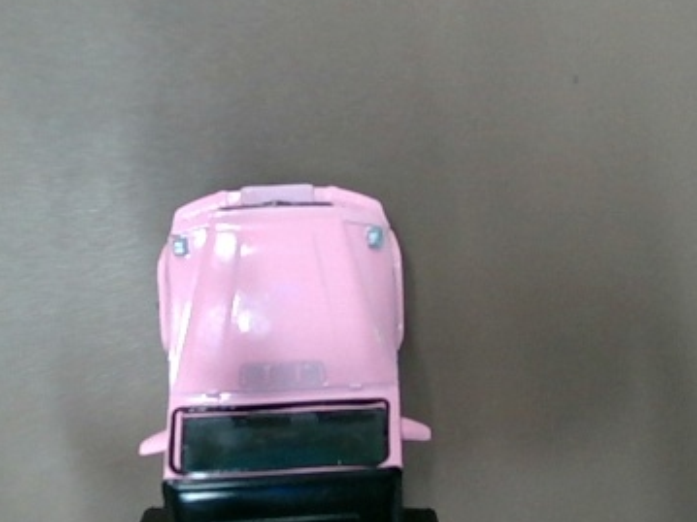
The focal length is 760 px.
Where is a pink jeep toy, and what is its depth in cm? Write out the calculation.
Pixel: (280, 278)
Edge pixels: (270, 188), (286, 473)
Size in the image = √((286 - 270)² + (473 - 188)²) = 285 px
Real size ≈ 5.8 cm
Depth = focal length × real size / size in the image = 760 × 5.8 / 285 = 15.5 cm
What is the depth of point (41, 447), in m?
0.183
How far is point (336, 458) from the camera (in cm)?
13.6
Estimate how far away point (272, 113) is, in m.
0.185
